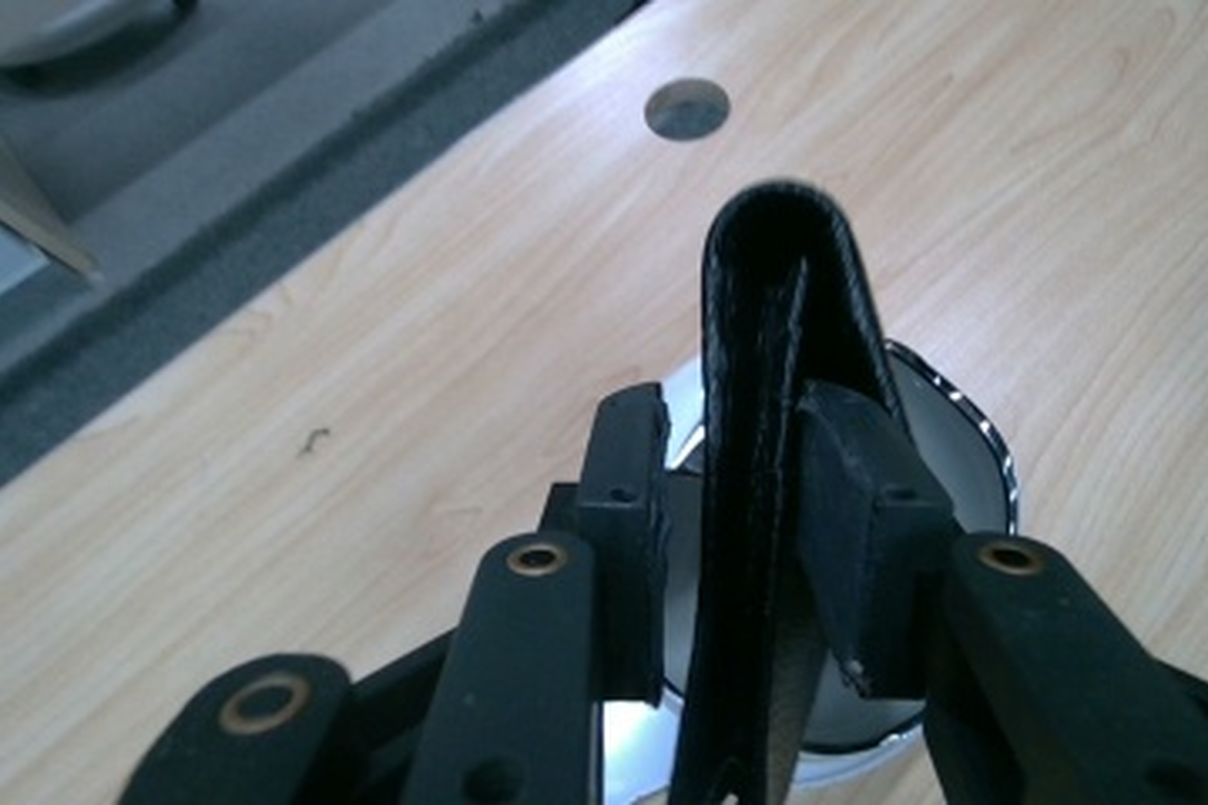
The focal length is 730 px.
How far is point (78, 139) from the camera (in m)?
1.30
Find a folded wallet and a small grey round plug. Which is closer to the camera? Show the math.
Folded wallet: pixel (770, 337), depth ≈ 9.0 cm
Small grey round plug: pixel (686, 112), depth ≈ 41.6 cm
Compare the depths: 9.0 < 41.6
Closer: folded wallet
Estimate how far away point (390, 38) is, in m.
1.33
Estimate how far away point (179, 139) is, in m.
1.27
